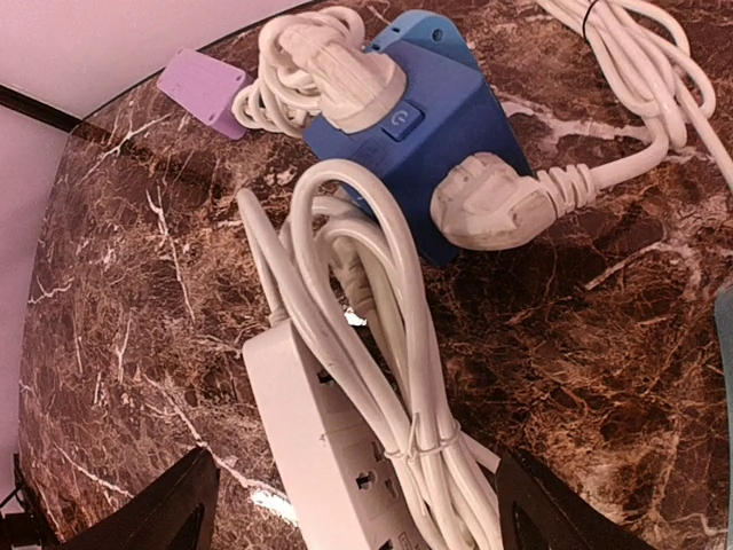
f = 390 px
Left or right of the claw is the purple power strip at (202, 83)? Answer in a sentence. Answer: Pretty sure it's left.
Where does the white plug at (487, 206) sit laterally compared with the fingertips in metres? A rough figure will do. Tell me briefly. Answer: 0.04 m right, more or less.
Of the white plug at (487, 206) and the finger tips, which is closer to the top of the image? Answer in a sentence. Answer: The white plug at (487, 206) is nearer the top of the image than the finger tips.
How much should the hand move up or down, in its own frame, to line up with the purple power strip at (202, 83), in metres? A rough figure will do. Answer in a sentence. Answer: The gripper should go 0.11 m up.
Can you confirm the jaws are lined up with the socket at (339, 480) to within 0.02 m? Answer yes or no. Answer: No
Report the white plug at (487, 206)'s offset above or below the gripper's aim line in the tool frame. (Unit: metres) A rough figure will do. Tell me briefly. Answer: Estimate: 0.06 m up.
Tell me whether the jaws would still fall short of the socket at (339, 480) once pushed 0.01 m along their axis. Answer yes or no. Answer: Yes
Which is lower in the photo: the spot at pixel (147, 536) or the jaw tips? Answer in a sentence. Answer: In the photo, the spot at pixel (147, 536) appears lower than the jaw tips.
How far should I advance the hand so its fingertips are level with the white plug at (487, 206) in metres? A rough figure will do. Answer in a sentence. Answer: I'd say 0.06 m.
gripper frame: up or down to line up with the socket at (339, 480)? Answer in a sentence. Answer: Move the gripper down.
